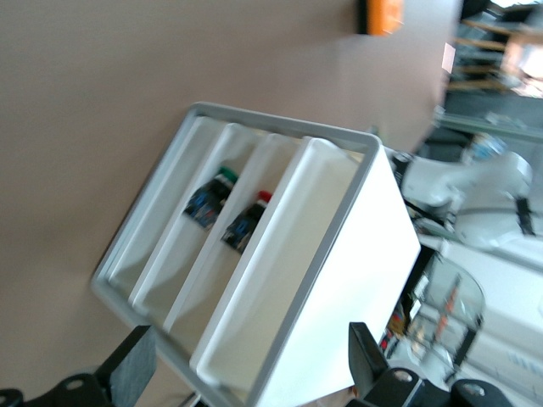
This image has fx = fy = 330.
* **the red-capped button located at (245, 223) sideways distance from gripper:** 2.3cm to the left.
* **forward distance from the jaw tips along the gripper's pointing direction to the red-capped button located at (245, 223):** 21.5cm.
* **Wrist image vertical direction from the gripper axis for the red-capped button located at (245, 223):** Up.
